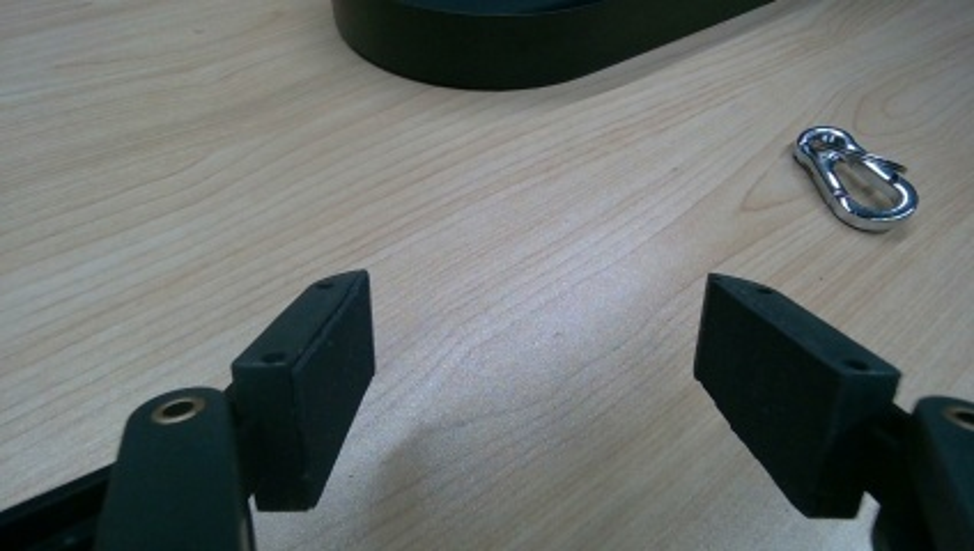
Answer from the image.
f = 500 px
From end to end, how long is the silver carabiner clip, in millimetres? No need to be exact. -> 43 millimetres.
